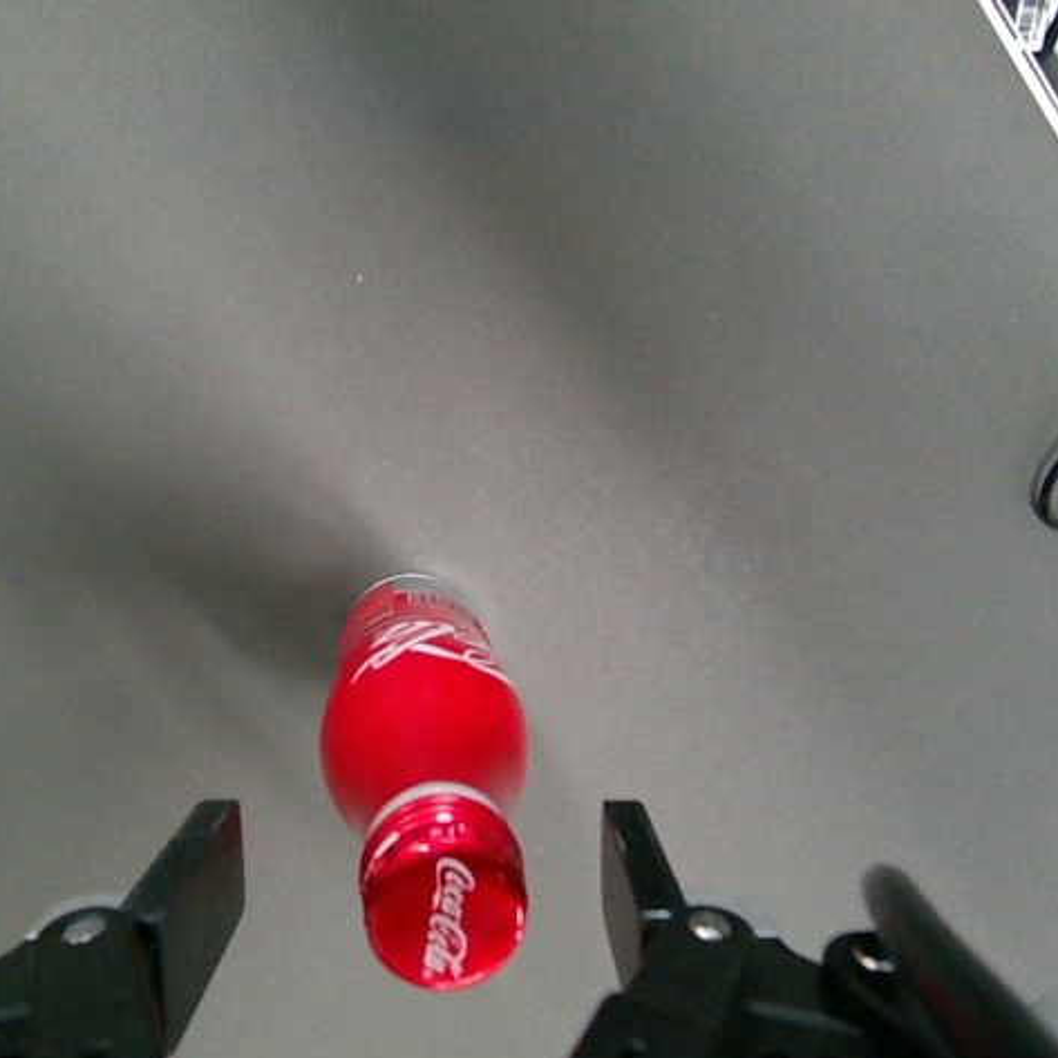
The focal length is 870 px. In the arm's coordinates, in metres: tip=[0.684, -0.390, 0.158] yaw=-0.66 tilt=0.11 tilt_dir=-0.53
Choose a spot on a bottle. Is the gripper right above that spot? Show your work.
Bottle: pixel (421, 732)
Where the gripper would land: (410, 834)
Error right in the picture ≈ 0.004 m
Error up in the picture ≈ 0.012 m
Picture right, in the arm's axes = (cos(yaw), sin(yaw)) = (cos(-0.66), sin(-0.66)) = (0.790, -0.613)
Picture up, in the arm's axes = (-sin(yaw), cos(yaw)) = (0.613, 0.790)
Move = error right × picture right + error up × picture up = 0.004 × (0.790, -0.613) + 0.012 × (0.613, 0.790) = (0.011, 0.007) m
Goal = tip + move = (0.684, -0.390) + (0.011, 0.007) = (0.695, -0.383) m
Distance to move = √(0.011² + 0.007²) = 0.013 m
Lined up (within 0.02 m)? 0.013 < 0.02, so yes
